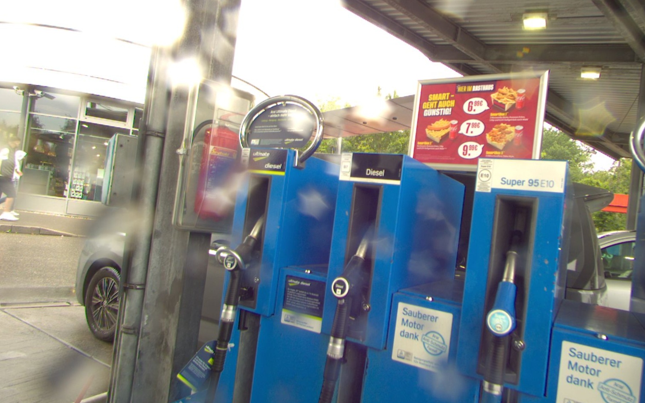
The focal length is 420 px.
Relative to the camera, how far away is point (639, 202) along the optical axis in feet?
4.22

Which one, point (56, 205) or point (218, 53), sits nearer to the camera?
point (218, 53)

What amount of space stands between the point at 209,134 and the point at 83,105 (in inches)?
546

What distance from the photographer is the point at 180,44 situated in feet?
6.68

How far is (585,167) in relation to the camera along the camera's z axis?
1002mm

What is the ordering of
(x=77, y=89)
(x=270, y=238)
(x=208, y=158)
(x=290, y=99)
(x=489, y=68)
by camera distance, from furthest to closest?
(x=77, y=89), (x=270, y=238), (x=208, y=158), (x=290, y=99), (x=489, y=68)

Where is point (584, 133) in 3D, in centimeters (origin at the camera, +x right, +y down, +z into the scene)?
(895, -224, 1404)

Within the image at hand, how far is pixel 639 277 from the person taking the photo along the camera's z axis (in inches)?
52.0

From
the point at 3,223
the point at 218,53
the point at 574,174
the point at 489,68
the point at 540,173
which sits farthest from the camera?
the point at 3,223

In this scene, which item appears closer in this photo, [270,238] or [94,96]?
[270,238]

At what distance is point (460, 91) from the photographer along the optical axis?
1.24 m

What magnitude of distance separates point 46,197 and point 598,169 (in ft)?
50.5

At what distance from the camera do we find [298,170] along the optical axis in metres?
1.42

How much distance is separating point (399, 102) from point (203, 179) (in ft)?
2.94

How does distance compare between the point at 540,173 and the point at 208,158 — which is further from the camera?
the point at 208,158

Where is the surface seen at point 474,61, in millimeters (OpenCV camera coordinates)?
(494, -437, 1355)

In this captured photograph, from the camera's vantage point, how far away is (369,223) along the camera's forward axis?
1.90 m

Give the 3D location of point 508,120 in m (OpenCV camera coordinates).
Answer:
(0.55, -0.23, 1.23)

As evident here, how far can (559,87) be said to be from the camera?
1.21m

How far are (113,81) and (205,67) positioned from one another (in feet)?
42.8

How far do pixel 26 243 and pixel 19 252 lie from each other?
112cm

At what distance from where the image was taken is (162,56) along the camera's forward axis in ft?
6.71

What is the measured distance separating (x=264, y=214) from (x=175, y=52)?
86cm
